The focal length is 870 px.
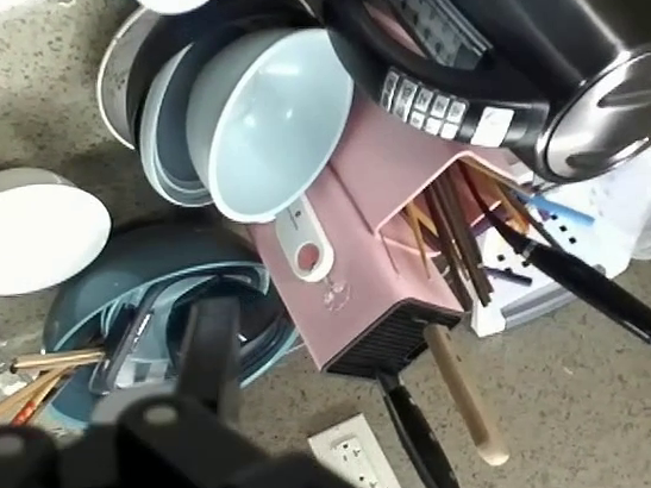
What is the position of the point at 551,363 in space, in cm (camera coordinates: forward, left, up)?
(105.3, -27.2, -14.4)

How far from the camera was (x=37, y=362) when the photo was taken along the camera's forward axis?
2.351ft

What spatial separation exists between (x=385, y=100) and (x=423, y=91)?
2.8 centimetres

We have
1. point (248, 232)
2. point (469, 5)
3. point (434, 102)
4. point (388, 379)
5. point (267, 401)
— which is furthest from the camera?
point (267, 401)

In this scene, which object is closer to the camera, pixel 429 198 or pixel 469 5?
pixel 469 5

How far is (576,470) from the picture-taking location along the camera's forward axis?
0.978 meters

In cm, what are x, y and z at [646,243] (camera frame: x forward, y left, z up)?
(91.3, -33.5, 0.1)

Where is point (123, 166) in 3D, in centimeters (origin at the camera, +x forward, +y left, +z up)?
(74.1, 17.2, 6.6)

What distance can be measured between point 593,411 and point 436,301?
452 mm

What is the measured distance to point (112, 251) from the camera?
74.0cm

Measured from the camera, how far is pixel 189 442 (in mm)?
109

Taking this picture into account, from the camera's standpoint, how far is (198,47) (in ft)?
1.931

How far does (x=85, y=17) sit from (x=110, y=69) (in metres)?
0.040

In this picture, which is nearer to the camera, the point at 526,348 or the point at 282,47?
the point at 282,47

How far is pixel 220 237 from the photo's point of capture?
748mm

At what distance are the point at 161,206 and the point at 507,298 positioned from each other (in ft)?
1.235

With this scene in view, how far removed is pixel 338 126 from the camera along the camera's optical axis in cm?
67.8

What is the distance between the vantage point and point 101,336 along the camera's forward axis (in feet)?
2.515

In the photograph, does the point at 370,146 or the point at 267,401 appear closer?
the point at 370,146

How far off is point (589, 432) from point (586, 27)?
1.993 feet

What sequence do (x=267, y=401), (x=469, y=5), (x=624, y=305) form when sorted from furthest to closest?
(x=267, y=401)
(x=624, y=305)
(x=469, y=5)

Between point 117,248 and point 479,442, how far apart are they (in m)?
0.341

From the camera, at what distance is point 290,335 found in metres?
0.834
